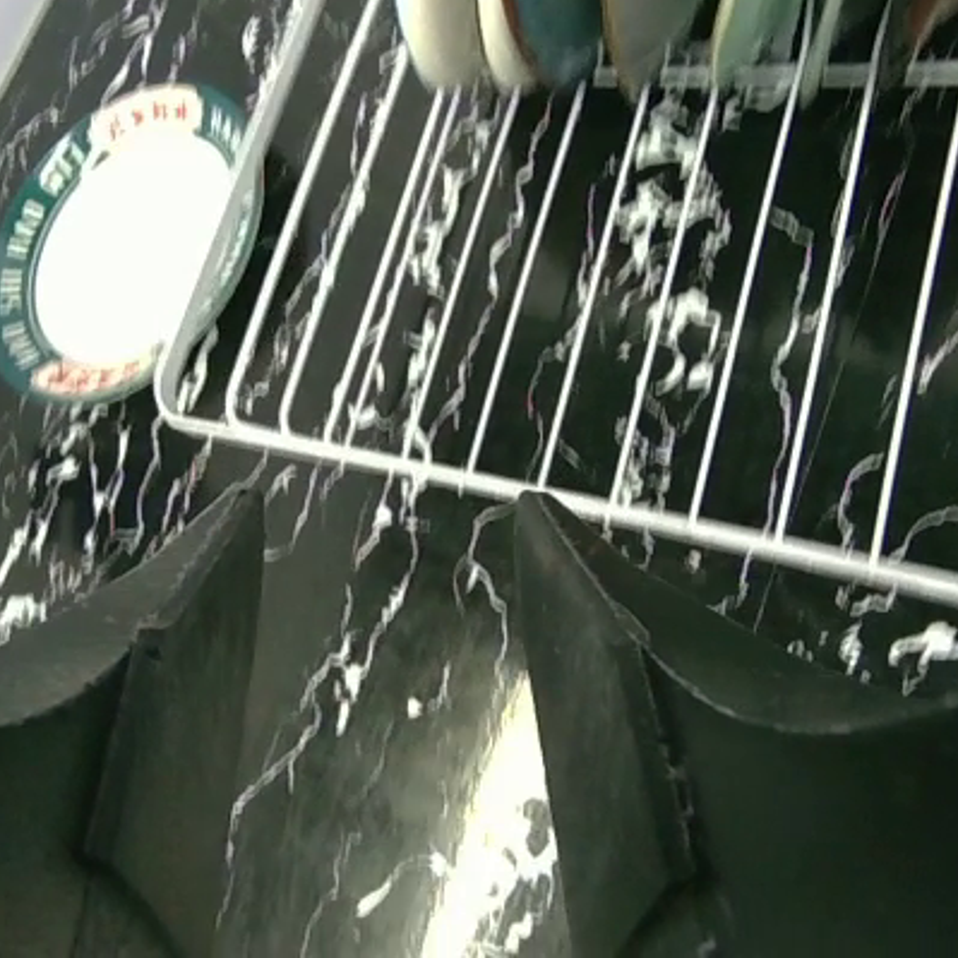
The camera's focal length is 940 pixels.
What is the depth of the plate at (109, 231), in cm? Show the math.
Actual size ≈ 19.9 cm
Edge pixels: (25, 392), (222, 97)
Size in pixels = √((222 - 25)² + (392 - 97)²) = 355 px
Distance from the camera = focal length · actual size / size in pixels = 940 · 19.9 / 355 = 52.7 cm
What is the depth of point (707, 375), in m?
0.372
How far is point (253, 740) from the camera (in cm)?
40.7
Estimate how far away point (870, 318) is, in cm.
35.1
